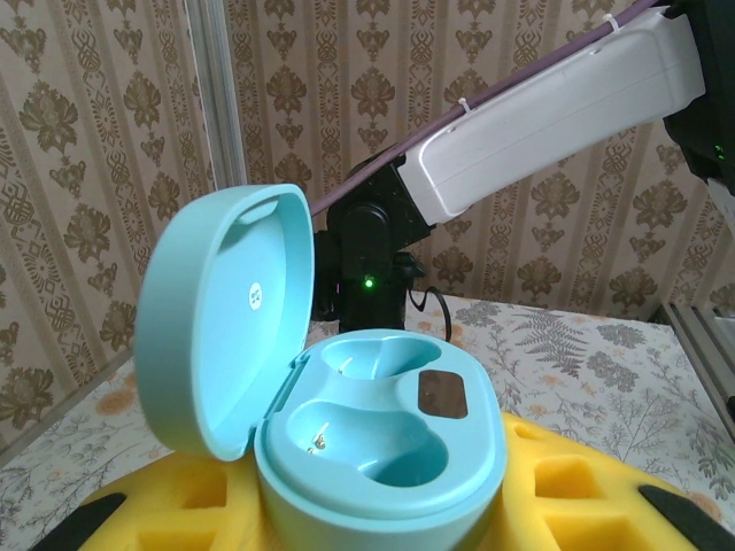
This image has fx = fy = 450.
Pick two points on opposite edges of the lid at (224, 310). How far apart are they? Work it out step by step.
Real size: about 4.4 cm
Opposite edges: (192, 451), (252, 187)
Size in pixels = sqrt((252 - 192)^2 + (451 - 187)^2) = 271 px
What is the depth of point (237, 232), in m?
0.087
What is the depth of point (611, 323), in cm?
64.4
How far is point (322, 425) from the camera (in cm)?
8.1
